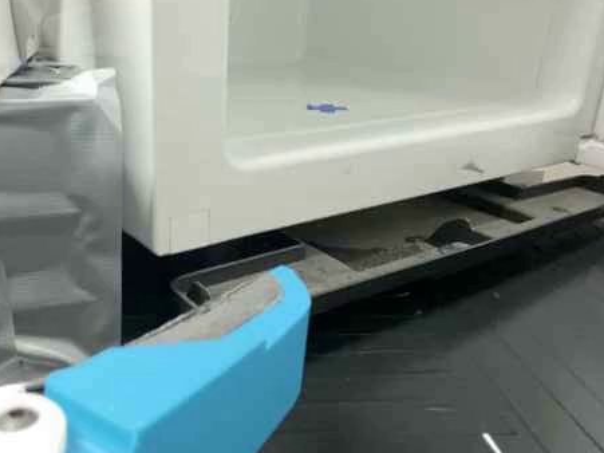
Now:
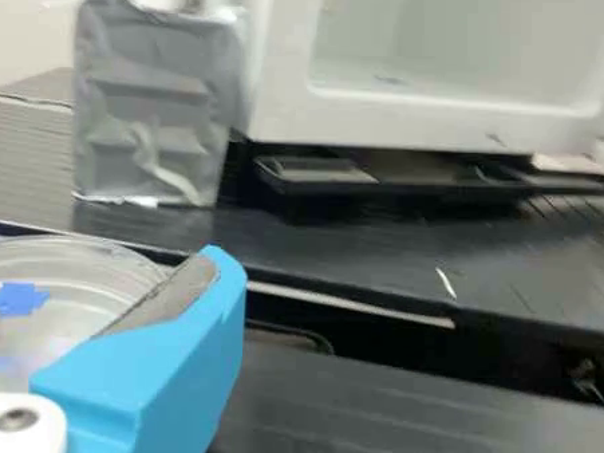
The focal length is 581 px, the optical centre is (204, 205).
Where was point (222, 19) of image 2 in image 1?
[76, 94]
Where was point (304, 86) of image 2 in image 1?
[223, 162]
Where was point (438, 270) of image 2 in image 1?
[479, 425]
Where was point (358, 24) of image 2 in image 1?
[261, 29]
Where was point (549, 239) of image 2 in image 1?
[580, 303]
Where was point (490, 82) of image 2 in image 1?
[433, 82]
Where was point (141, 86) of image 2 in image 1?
out of view
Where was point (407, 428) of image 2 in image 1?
out of view
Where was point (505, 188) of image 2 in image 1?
[508, 241]
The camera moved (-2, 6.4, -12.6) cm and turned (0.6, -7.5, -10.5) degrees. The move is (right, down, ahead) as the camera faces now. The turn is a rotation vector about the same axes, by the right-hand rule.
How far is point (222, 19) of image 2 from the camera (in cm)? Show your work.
Same point in image 1: (76, 94)
Lens distortion: small
Without the rotation = (76, 94) rotated by (-0.6, 7.5, 10.5) degrees = (175, 88)
Shift in y = 88 - 19 = 69 px
Pixels from centre = 88 - 205 = -117 px
Depth = (focal length * move down - pixels from centre * move ahead) / shift = (581 * 6.4 - (-117) * (-12.6)) / 69 = (3718.4 - 1474.2) / 69 = 2244.2 / 69 = 32.5 cm
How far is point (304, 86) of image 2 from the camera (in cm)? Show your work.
Same point in image 1: (223, 162)
Lens distortion: small
Without the rotation = (223, 162) rotated by (-0.6, 7.5, 10.5) degrees = (307, 179)
Shift in y = 179 - 86 = 93 px
Pixels from centre = 179 - 205 = -26 px
Depth = (focal length * move down - pixels from centre * move ahead) / shift = (581 * 6.4 - (-26) * (-12.6)) / 93 = (3718.4 - 327.6) / 93 = 3390.8 / 93 = 36.5 cm
